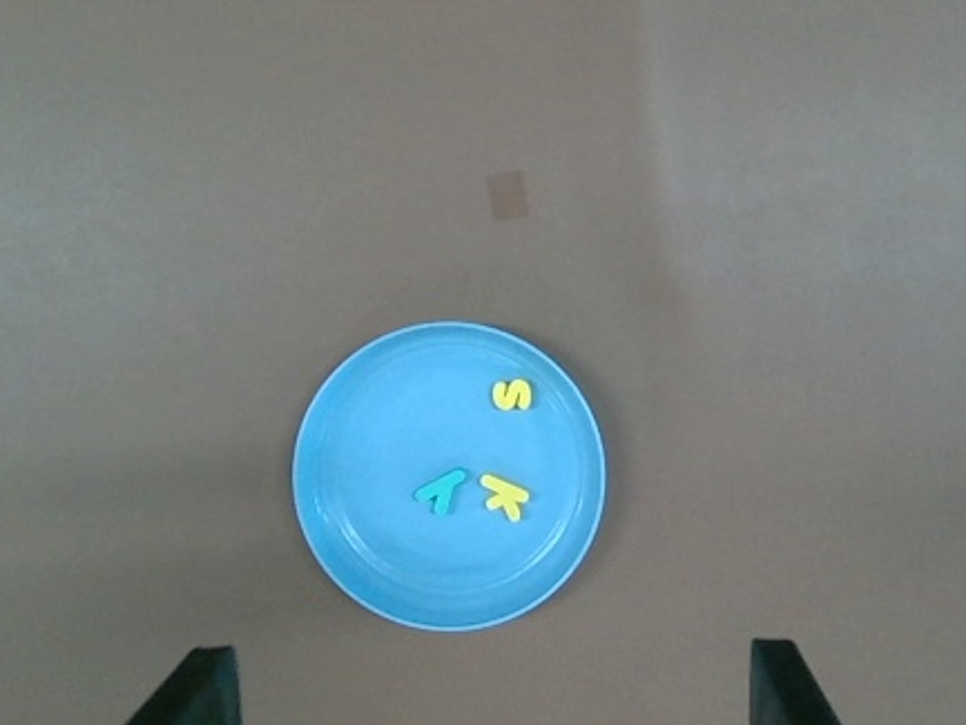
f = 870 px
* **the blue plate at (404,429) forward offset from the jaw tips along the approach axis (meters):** 0.40
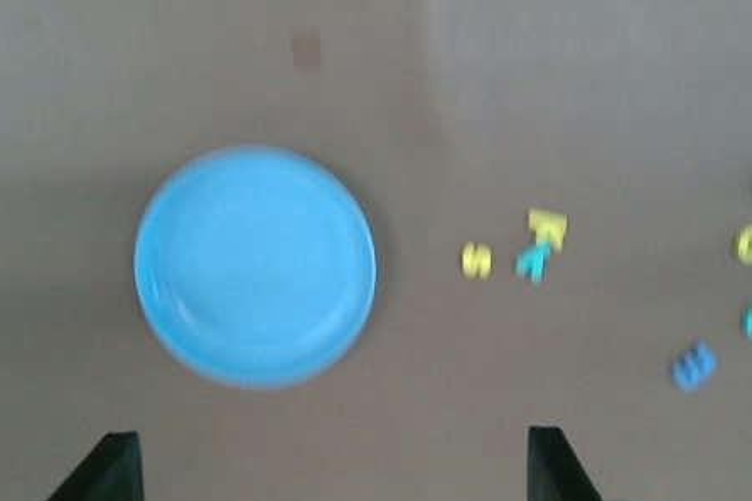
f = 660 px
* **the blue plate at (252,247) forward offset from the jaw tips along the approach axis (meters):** 0.39
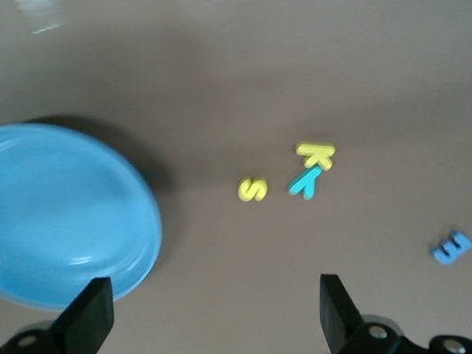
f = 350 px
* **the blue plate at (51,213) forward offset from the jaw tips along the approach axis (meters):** 0.17
